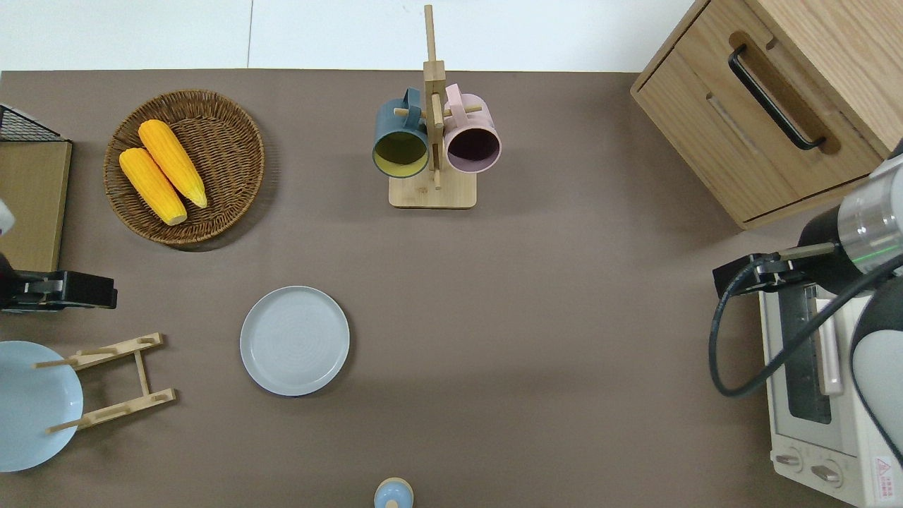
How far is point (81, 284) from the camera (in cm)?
44.0
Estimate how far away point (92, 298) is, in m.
0.448
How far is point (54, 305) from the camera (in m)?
0.448
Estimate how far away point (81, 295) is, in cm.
43.7
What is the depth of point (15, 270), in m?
0.431
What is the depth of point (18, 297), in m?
0.414
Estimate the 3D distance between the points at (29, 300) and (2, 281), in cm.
3.4
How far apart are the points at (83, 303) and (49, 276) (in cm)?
3.6
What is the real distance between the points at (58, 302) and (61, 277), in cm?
4.7
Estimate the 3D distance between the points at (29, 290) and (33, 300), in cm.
1.9
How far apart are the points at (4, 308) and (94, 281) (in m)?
0.067
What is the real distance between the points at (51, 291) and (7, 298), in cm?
2.9
